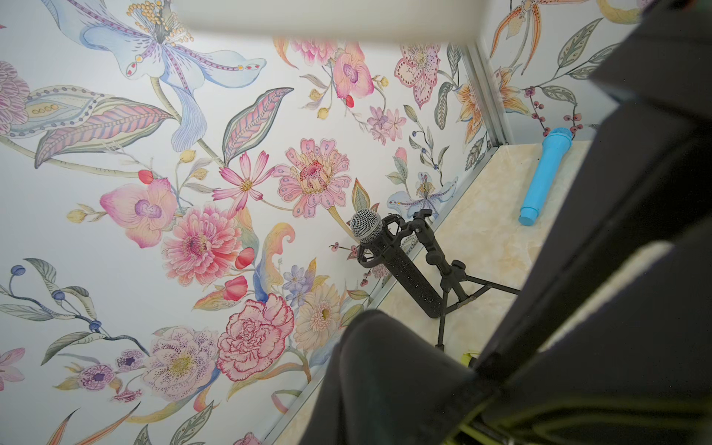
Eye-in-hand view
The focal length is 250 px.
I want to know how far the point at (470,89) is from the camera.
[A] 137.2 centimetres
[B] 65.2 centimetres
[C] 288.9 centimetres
B
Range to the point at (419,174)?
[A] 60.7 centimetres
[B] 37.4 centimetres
A
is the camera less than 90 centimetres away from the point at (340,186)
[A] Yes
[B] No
A
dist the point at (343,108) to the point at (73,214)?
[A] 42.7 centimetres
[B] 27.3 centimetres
A
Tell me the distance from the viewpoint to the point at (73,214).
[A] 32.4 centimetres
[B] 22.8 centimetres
A
